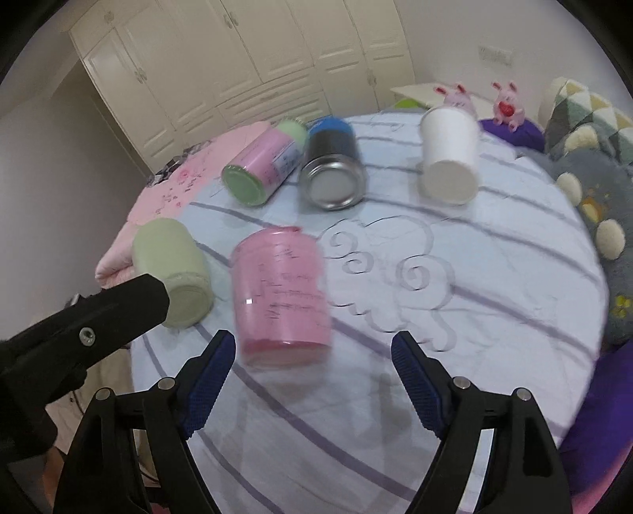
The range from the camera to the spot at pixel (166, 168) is 121 centimeters.
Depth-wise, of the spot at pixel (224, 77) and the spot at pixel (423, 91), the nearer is the spot at pixel (423, 91).
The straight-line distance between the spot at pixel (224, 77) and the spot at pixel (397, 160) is 180 centimeters.
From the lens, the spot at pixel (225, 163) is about 93 centimeters away.
